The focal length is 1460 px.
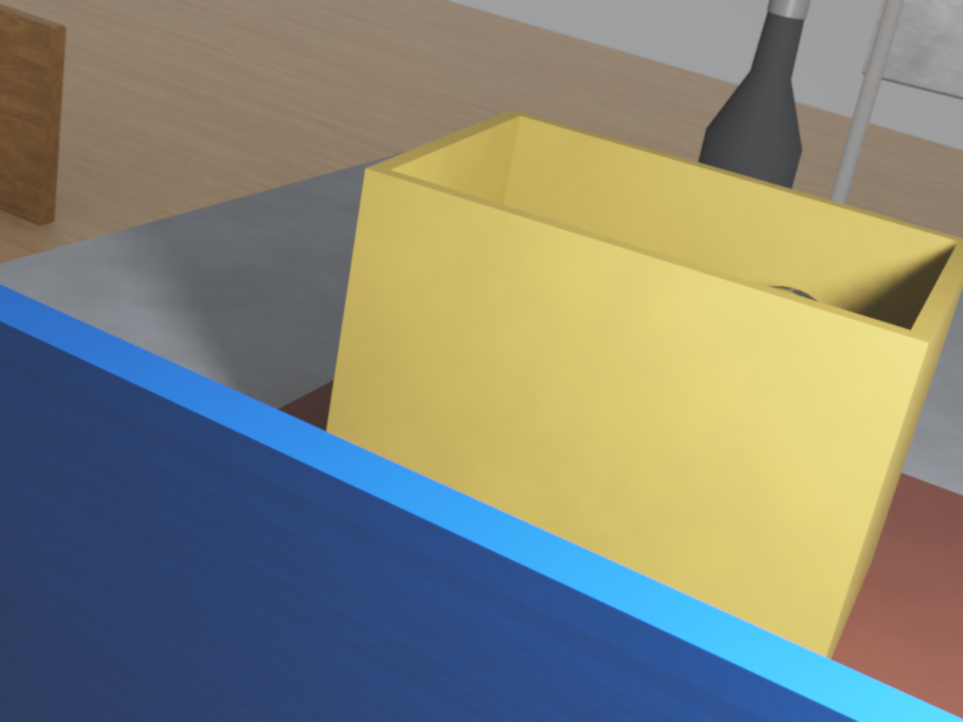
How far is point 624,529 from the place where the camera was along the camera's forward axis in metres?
0.776

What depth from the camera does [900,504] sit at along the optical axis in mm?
1022

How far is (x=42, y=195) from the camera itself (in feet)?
9.733

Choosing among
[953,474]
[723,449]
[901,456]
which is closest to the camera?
[723,449]

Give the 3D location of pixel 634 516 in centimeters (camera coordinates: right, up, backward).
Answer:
(8.1, -8.2, -77.1)

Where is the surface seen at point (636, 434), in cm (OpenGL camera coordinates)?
(8.0, -3.8, -75.6)

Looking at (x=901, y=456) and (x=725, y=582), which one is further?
(x=901, y=456)

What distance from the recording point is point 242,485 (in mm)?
423

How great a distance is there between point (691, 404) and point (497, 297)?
11.6cm

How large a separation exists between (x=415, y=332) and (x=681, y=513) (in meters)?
0.172

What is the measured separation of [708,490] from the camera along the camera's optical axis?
0.749 metres

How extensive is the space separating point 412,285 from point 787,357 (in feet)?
0.668

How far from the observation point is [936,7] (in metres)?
2.312

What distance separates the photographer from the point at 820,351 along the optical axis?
27.65 inches

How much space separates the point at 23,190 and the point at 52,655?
2657 millimetres

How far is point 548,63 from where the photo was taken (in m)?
5.298

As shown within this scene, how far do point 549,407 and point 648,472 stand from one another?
6.2cm

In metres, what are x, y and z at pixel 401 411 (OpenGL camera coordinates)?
(-0.044, -0.028, -0.811)

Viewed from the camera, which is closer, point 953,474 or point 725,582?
point 725,582

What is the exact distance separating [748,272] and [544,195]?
14.1 centimetres

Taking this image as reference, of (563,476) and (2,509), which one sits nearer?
(2,509)

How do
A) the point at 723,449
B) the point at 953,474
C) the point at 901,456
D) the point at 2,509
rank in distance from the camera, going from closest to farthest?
the point at 2,509 → the point at 723,449 → the point at 901,456 → the point at 953,474

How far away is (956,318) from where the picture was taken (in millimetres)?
1415
